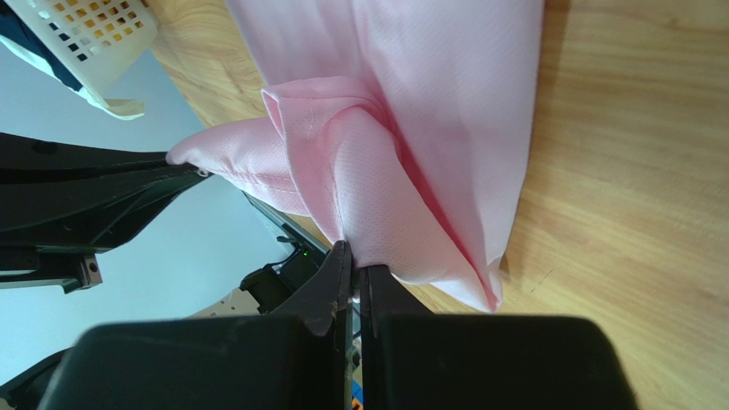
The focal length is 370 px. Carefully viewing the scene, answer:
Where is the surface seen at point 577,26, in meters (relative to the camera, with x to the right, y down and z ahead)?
(0.058, -0.048, 0.098)

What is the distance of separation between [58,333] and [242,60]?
2.458ft

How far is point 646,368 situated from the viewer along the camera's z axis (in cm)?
17.3

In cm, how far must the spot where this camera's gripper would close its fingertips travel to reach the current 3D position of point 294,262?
49.3

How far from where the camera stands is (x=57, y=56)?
34.5 cm

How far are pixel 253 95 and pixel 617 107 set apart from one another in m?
0.304

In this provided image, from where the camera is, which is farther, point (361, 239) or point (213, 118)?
point (213, 118)

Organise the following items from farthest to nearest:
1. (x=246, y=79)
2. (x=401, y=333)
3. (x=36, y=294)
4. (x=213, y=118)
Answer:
(x=36, y=294) > (x=213, y=118) > (x=246, y=79) > (x=401, y=333)

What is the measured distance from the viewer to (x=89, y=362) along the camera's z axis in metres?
0.031

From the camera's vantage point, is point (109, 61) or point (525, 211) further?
point (109, 61)

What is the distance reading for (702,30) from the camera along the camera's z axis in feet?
0.262

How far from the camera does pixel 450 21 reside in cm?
12.2

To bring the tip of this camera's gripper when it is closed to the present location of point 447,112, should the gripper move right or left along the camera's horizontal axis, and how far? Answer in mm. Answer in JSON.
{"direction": "right", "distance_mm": 36}

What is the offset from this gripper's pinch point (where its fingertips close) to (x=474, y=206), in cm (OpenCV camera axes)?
(5.5, -1.6, 2.3)

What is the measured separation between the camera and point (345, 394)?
0.209 ft

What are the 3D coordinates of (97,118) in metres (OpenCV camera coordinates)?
(-0.455, -0.149, 0.631)

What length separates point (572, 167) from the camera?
0.423 feet

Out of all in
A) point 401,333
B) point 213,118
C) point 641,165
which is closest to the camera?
point 401,333

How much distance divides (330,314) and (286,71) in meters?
0.199

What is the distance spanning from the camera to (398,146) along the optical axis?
165 mm

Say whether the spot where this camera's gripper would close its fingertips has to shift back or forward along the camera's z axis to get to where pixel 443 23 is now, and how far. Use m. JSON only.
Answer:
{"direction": "back", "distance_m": 0.026}

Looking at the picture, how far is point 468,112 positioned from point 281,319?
0.126 m

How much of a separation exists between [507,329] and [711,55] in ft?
0.306

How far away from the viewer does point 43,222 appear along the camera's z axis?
0.583ft

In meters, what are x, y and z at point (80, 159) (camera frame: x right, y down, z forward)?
(-0.139, -0.022, 0.180)

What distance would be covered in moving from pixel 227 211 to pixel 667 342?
0.831m

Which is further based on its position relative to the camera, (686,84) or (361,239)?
(361,239)
